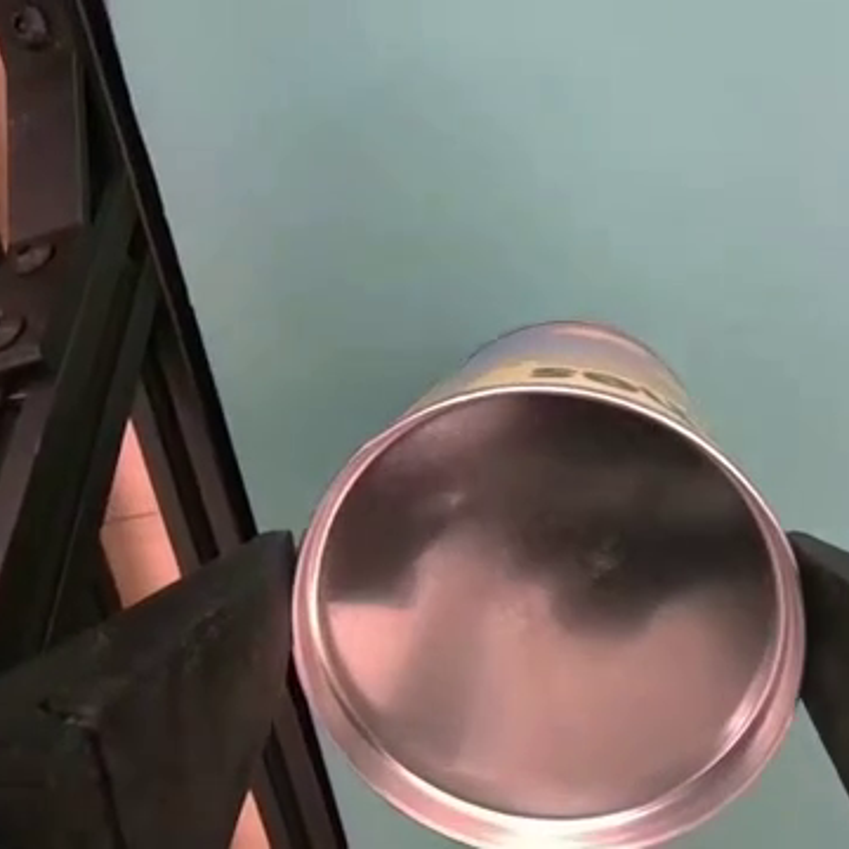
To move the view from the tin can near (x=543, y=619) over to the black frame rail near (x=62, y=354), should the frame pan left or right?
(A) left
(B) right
A
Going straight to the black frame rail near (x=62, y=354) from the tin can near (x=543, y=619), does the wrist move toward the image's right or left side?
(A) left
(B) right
A
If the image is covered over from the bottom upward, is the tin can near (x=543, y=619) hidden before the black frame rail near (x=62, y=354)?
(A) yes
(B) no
A
